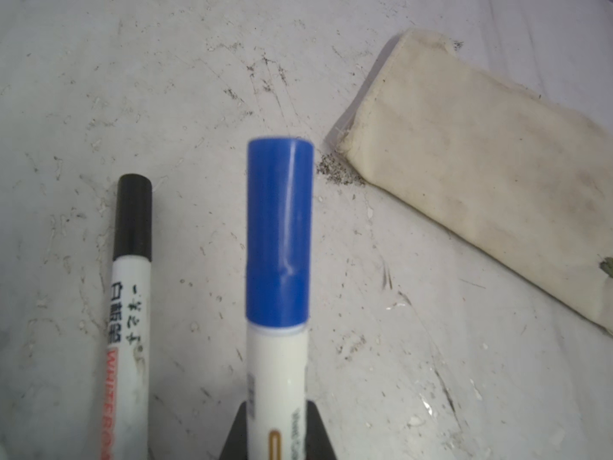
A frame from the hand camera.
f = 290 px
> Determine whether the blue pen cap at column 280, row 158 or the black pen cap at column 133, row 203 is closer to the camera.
Between the blue pen cap at column 280, row 158 and the black pen cap at column 133, row 203, the lens is nearest to the blue pen cap.
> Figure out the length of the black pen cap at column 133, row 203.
The span of the black pen cap at column 133, row 203 along its longest direction is 33 millimeters.
